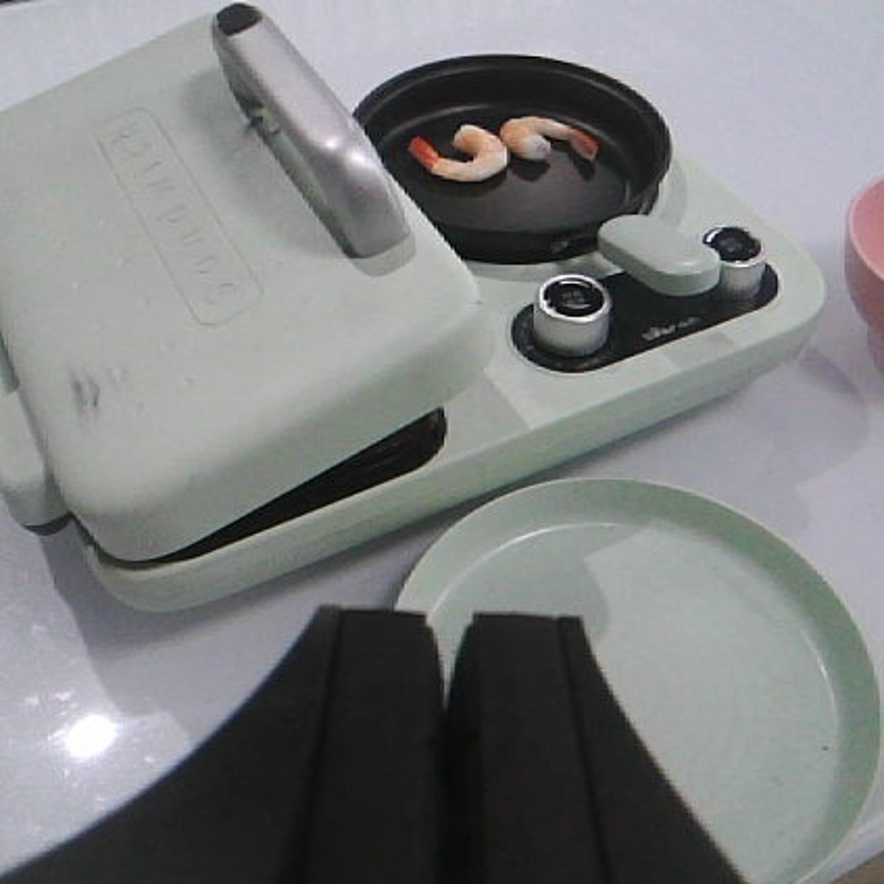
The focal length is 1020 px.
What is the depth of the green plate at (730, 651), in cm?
38.3
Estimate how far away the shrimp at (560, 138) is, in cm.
55.4
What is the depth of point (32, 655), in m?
0.413
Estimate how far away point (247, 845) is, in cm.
7.2
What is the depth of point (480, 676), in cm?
10.0
